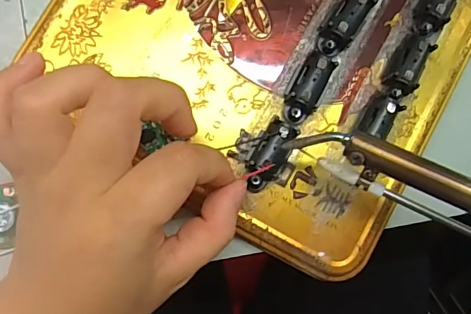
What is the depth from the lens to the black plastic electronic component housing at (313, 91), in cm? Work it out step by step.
Edge pixels: (324, 55), (290, 122)
Real size across the view ≈ 3.7 cm
Size in pixels = sqrt((324 - 290)^2 + (122 - 55)^2) = 75 px
Focal length ≈ 450 px
Distance from the camera = focal length * real size / size in pixels = 450 * 3.7 / 75 = 22.2 cm
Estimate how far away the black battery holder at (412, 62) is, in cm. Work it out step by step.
Edge pixels: (421, 35), (391, 97)
Real size across the view ≈ 3.5 cm
Size in pixels = sqrt((421 - 391)^2 + (97 - 35)^2) = 69 px
Distance from the camera = focal length * real size / size in pixels = 450 * 3.5 / 69 = 22.8 cm
